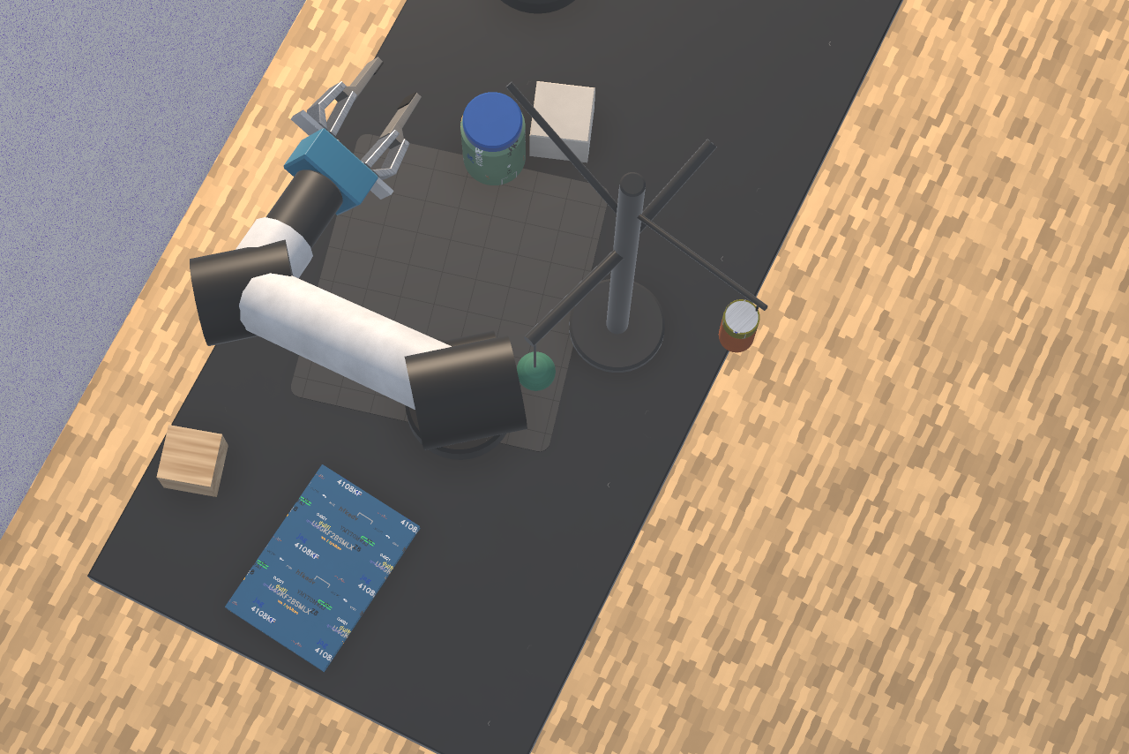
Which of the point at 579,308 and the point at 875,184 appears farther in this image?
the point at 875,184

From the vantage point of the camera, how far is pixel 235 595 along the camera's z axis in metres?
2.502

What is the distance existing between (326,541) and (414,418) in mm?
159

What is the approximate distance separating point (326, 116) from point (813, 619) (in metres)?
1.038

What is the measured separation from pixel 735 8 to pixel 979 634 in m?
1.116

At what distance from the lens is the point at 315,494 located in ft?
8.302

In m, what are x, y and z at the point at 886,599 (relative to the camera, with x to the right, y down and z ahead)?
(0.457, 0.317, 3.397)

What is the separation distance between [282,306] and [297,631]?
401 millimetres

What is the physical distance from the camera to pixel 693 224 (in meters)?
2.624

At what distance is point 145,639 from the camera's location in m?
3.372

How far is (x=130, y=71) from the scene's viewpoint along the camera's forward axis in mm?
3032

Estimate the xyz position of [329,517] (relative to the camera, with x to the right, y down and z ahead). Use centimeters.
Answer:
(-24.8, 14.9, 252.4)

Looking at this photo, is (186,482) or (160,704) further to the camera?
(160,704)

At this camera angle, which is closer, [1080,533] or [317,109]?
[317,109]

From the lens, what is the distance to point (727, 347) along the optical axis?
2.197 metres

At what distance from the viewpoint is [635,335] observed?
2.574 meters

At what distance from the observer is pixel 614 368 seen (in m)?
2.565
